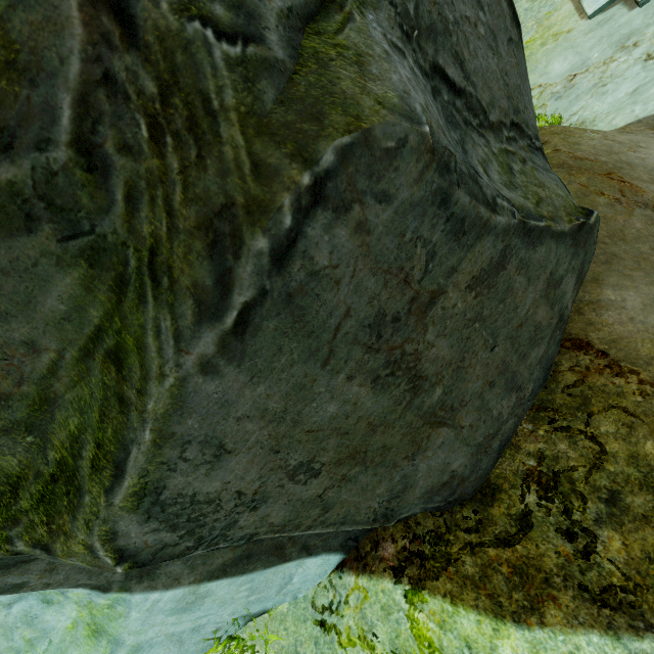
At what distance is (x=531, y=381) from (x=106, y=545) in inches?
86.8

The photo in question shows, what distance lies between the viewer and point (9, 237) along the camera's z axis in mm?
808

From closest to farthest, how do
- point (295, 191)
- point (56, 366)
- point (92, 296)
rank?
point (295, 191) < point (92, 296) < point (56, 366)

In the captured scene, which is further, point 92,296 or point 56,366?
point 56,366

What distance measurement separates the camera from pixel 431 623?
191cm

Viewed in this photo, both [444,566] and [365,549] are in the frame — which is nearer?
[444,566]

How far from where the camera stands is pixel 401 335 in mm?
1197

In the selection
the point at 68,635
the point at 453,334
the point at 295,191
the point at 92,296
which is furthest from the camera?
the point at 68,635

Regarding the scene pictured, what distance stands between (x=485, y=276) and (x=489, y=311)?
0.20 metres

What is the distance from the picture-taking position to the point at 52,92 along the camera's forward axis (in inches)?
28.7

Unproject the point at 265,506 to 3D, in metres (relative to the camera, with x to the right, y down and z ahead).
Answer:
(-0.24, 0.70, 1.27)

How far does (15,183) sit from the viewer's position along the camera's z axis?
77 centimetres

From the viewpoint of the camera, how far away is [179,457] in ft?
3.29

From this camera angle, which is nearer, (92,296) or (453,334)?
(92,296)

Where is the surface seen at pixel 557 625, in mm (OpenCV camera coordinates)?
(1249, 1620, 1772)

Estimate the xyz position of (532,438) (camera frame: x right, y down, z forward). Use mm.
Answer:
(1377, 749, 2188)

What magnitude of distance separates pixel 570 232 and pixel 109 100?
1.99 meters

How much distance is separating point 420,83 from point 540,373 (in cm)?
173

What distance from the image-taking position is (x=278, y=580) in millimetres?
2105

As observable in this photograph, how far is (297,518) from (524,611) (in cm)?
150

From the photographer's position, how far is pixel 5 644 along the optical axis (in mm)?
1861

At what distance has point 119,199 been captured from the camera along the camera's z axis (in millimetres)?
801

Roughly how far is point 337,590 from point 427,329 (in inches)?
79.2
